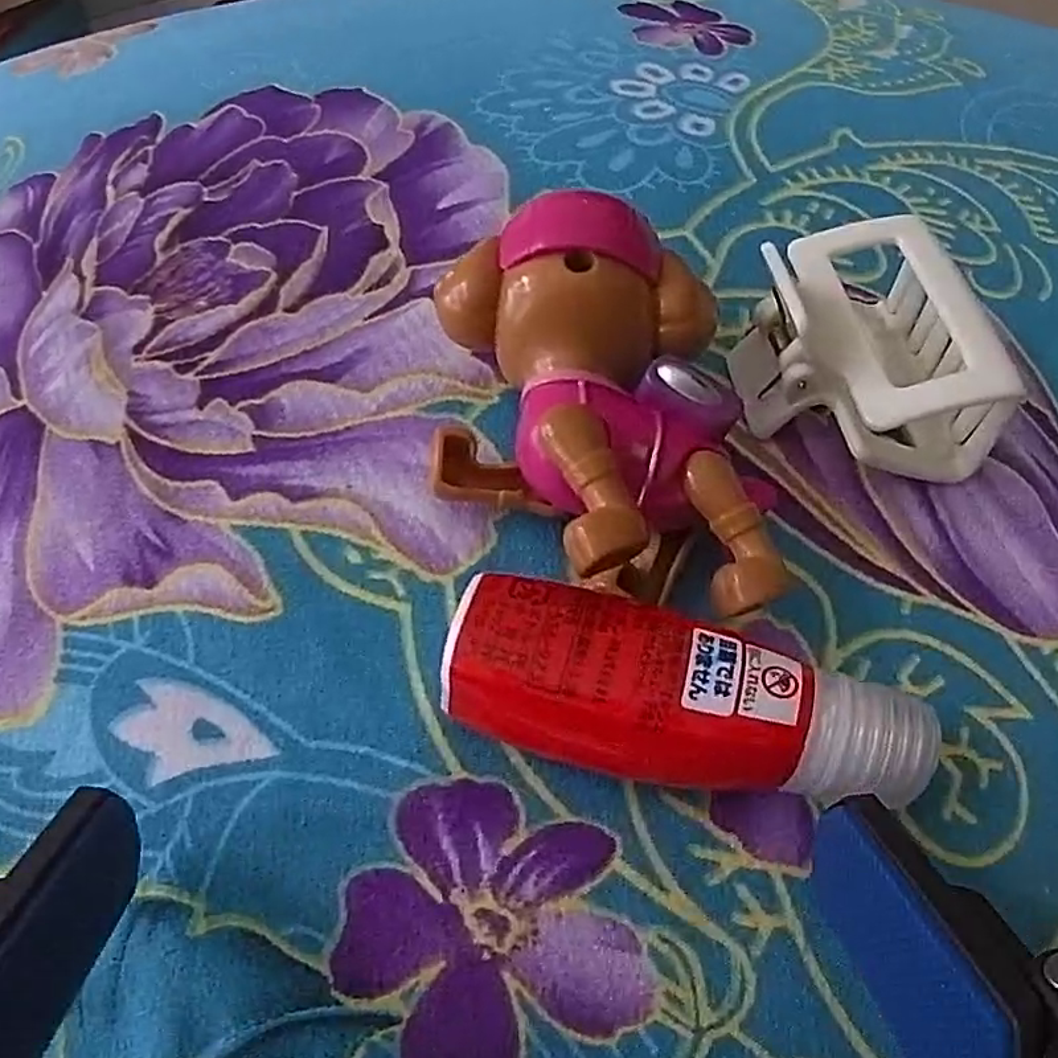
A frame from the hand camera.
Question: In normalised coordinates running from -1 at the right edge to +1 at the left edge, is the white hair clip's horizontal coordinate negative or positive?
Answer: negative

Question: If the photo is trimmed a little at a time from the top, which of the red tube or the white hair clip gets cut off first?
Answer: the white hair clip

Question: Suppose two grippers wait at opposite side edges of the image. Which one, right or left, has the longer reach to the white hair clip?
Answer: left

